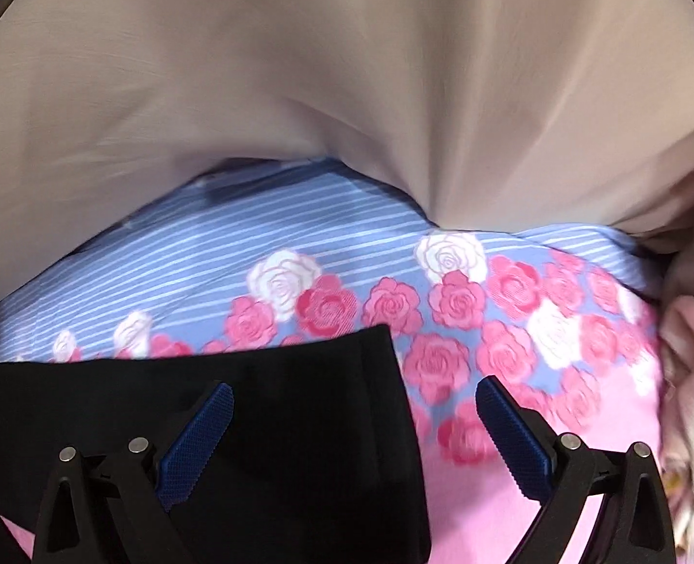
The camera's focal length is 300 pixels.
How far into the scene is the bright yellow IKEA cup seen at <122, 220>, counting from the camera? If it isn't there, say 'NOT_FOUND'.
NOT_FOUND
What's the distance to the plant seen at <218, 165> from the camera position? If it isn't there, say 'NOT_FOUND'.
NOT_FOUND
Give me the depth of the beige cloth seen at <354, 99>. If it isn't there, say 'NOT_FOUND'.
104 millimeters
